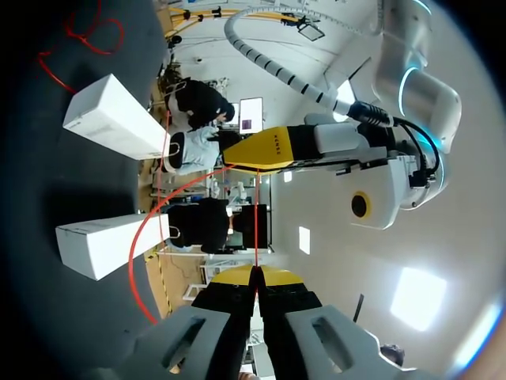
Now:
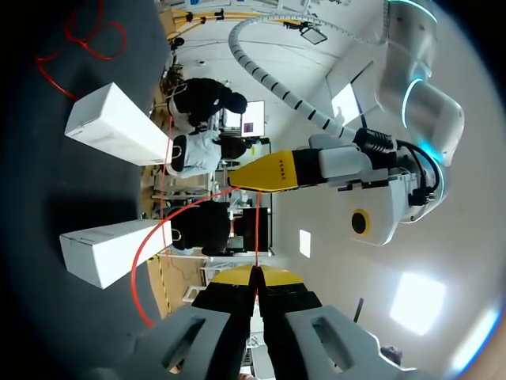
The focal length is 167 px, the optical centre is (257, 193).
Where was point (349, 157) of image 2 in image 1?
[345, 133]
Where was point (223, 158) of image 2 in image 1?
[221, 154]
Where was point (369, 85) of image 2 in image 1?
[367, 81]
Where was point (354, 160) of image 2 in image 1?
[351, 136]
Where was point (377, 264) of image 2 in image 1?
[377, 259]
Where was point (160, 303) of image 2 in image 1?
[160, 302]
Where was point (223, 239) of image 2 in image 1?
[222, 236]
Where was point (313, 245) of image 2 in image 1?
[313, 241]
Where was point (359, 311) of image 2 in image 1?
[359, 309]
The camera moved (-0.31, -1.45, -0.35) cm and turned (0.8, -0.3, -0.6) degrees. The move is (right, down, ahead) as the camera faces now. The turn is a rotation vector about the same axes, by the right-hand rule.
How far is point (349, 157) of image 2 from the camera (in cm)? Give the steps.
Same point in image 1: (345, 133)
Lens distortion: too large to triangulate
Depth ~ 10.4 cm
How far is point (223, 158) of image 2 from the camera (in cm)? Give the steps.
Same point in image 1: (221, 154)
Lens distortion: small
Without the rotation = (221, 154) rotated by (-0.8, 0.3, 0.6) degrees = (222, 156)
Parallax in y = 156 - 158 = -2 px, too small to triangulate
Depth ~ 140.0 cm
